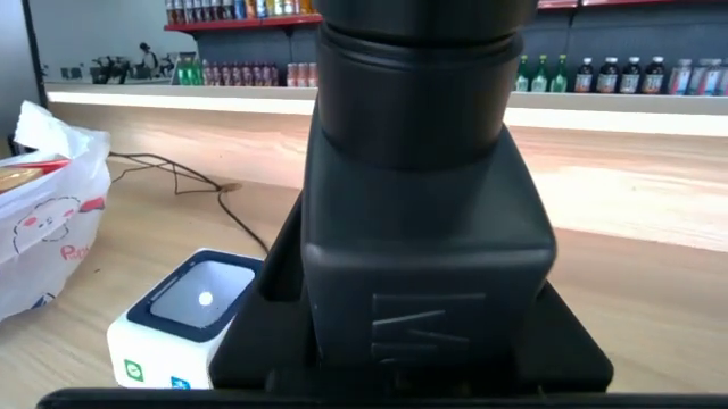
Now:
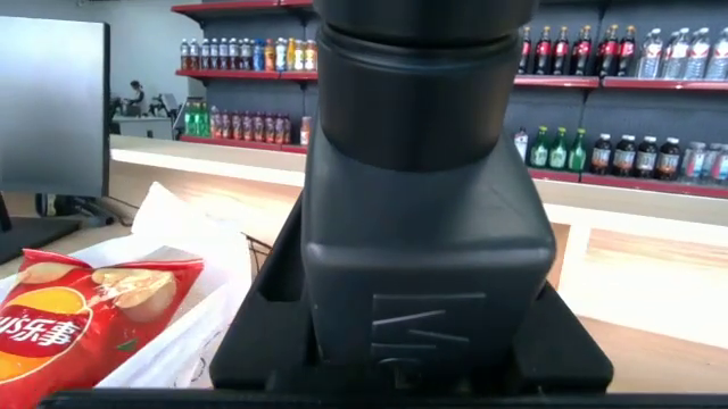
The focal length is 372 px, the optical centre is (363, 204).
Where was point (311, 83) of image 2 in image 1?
[295, 29]
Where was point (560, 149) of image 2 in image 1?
[540, 77]
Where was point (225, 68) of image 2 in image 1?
[209, 19]
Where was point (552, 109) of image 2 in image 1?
[536, 36]
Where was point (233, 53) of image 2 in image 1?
[215, 3]
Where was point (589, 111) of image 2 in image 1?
[575, 35]
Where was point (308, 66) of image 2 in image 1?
[288, 10]
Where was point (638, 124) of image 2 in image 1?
[624, 45]
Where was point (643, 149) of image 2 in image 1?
[626, 71]
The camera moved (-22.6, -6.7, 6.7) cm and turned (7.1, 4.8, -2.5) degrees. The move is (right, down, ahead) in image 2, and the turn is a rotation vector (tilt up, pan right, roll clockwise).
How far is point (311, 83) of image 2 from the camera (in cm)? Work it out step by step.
Match in image 1: (295, 29)
Lens distortion: small
Corrected for the turn = (295, 29) rotated by (-7.1, -4.8, 2.5) degrees = (273, 77)
Disparity in x = 273 − 311 = -38 px
Pixels from centre = 273 − 363 = -90 px
Depth = (focal length × move right − pixels from centre × move ahead) ÷ disparity = (372 × (-22.6) − (-90) × 6.7) ÷ (-38) = (-8407.2 − (-603)) ÷ (-38) = -7804.2 ÷ (-38) = 205.4 cm
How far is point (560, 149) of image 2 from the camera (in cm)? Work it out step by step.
Match in image 1: (540, 77)
Lens distortion: small
Corrected for the turn = (540, 77) rotated by (-7.1, -4.8, 2.5) degrees = (502, 137)
Disparity in x = 502 − 560 = -58 px
Pixels from centre = 502 − 363 = 139 px
Depth = (focal length × move right − pixels from centre × move ahead) ÷ disparity = (372 × (-22.6) − 139 × 6.7) ÷ (-58) = (-8407.2 − 931.3) ÷ (-58) = -9338.5 ÷ (-58) = 161.0 cm
